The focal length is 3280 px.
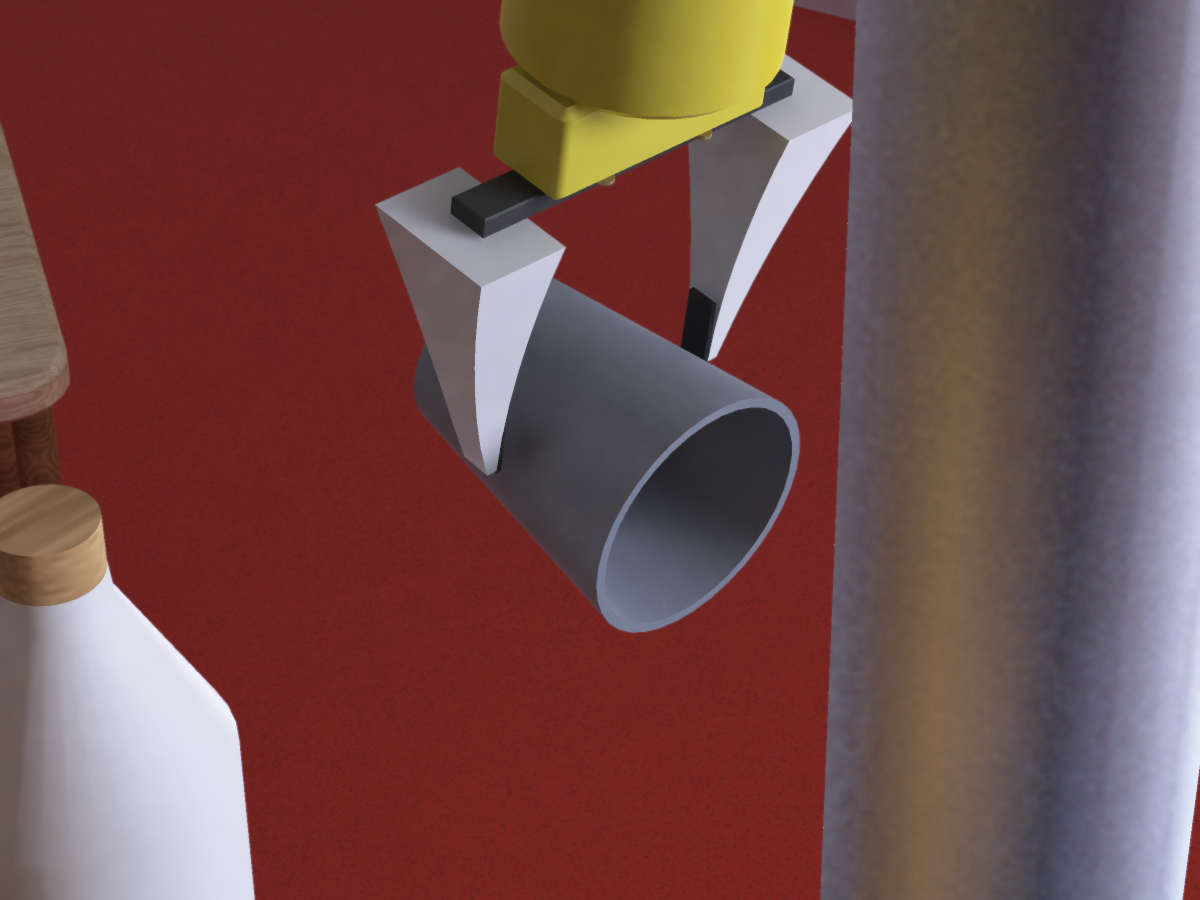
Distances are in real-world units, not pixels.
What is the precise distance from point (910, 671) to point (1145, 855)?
2.34 inches

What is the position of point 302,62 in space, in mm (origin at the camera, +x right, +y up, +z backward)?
(-309, 402, -3408)

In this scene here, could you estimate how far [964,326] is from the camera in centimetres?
50.1

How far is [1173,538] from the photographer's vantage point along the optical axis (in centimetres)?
52.8

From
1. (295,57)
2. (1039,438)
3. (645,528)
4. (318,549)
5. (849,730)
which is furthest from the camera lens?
(295,57)

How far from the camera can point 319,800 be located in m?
2.486

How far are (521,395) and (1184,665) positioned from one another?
0.351m

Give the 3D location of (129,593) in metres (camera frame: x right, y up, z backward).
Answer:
(-0.386, -0.118, -2.692)

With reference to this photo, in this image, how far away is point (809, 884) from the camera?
240.7 cm

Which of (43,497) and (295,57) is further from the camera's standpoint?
(295,57)

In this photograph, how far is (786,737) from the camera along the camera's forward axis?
2539mm

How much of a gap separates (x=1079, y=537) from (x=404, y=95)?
9.409 ft

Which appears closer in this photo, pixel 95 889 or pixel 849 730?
pixel 849 730

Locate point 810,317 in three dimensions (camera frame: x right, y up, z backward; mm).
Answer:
(193, 122, -3013)

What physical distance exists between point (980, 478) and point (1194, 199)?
58 mm

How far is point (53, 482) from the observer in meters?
2.187

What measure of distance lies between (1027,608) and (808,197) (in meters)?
2.671

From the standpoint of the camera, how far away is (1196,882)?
240.5 cm

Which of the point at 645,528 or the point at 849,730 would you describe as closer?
the point at 849,730

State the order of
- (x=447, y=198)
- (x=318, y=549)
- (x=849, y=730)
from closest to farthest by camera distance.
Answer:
(x=849, y=730) < (x=447, y=198) < (x=318, y=549)

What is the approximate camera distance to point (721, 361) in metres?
2.957

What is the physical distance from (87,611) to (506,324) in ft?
0.424

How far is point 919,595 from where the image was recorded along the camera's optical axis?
1.761 feet
